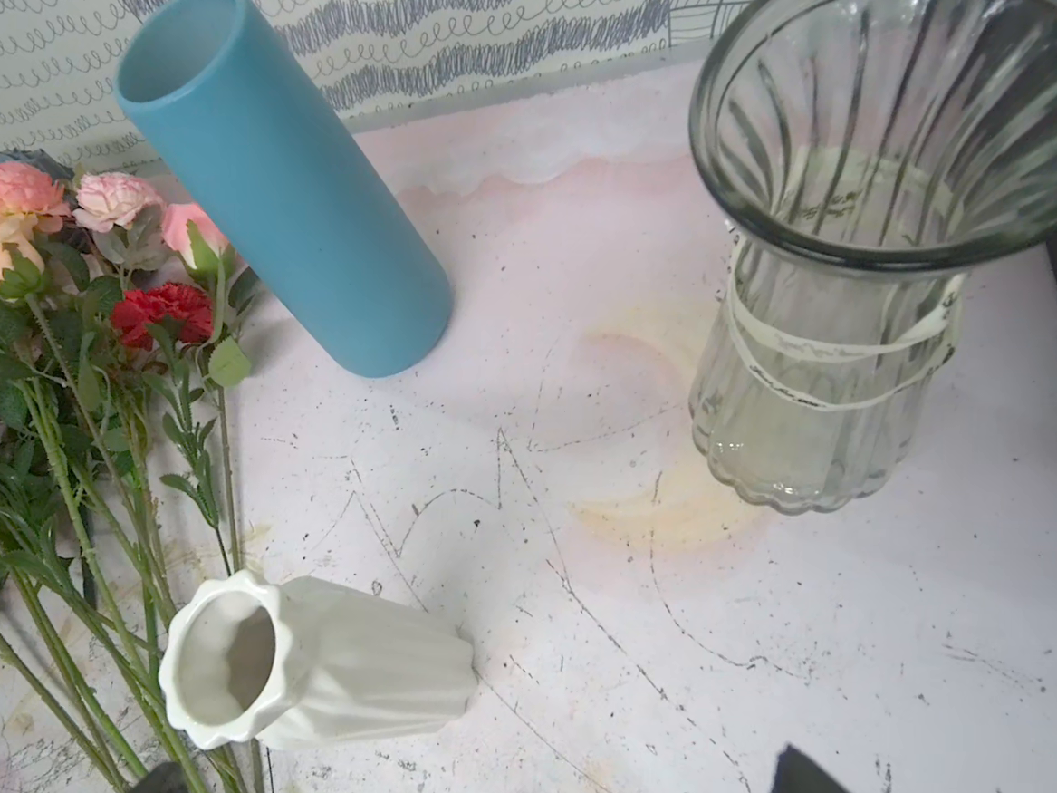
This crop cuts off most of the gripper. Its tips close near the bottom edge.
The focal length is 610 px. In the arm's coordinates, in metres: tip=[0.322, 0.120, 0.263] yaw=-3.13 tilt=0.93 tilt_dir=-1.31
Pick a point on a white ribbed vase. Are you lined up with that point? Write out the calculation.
White ribbed vase: pixel (356, 656)
Where the gripper would land if lowered vertically: (627, 758)
Offset right in the image: about -0.083 m
Offset up in the image: about 0.033 m
Image right, in the arm's axes = (cos(yaw), sin(yaw)) = (cos(-3.13), sin(-3.13)) = (-1.000, -0.012)
Image up, in the arm's axes = (-sin(yaw), cos(yaw)) = (0.012, -1.000)
Move = offset right * image right + offset up * image up = -0.083 * (-1.000, -0.012) + 0.033 * (0.012, -1.000) = (0.083, -0.032) m
New position = tip + move = (0.322, 0.120) + (0.083, -0.032) = (0.405, 0.088) m
Distance to move = sqrt(0.083^2 + (-0.032)^2) = 0.089 m
Lined up (within 0.02 m)? 0.089 >= 0.02, so no
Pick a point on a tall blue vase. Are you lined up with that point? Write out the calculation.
Tall blue vase: pixel (280, 177)
Where the gripper would land if lowered vertically: (627, 758)
Offset right in the image: about -0.123 m
Offset up in the image: about 0.232 m
Image right, in the arm's axes = (cos(yaw), sin(yaw)) = (cos(-3.13), sin(-3.13)) = (-1.000, -0.012)
Image up, in the arm's axes = (-sin(yaw), cos(yaw)) = (0.012, -1.000)
Move = offset right * image right + offset up * image up = -0.123 * (-1.000, -0.012) + 0.232 * (0.012, -1.000) = (0.126, -0.231) m
New position = tip + move = (0.322, 0.120) + (0.126, -0.231) = (0.448, -0.111) m
Distance to move = sqrt(0.126^2 + (-0.231)^2) = 0.263 m
Lined up (within 0.02 m)? 0.263 >= 0.02, so no
